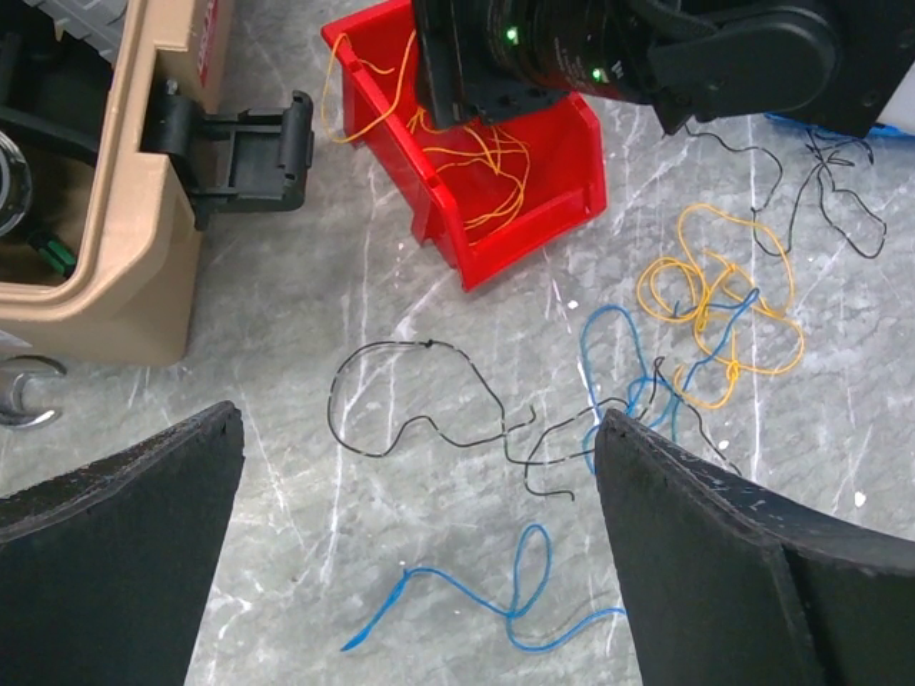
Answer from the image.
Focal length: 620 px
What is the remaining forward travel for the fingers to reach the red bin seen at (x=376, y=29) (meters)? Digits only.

0.326

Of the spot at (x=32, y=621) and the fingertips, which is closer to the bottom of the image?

the spot at (x=32, y=621)

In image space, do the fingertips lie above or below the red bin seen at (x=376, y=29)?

below

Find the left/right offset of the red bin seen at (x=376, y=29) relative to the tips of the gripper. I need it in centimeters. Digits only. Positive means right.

-4.1

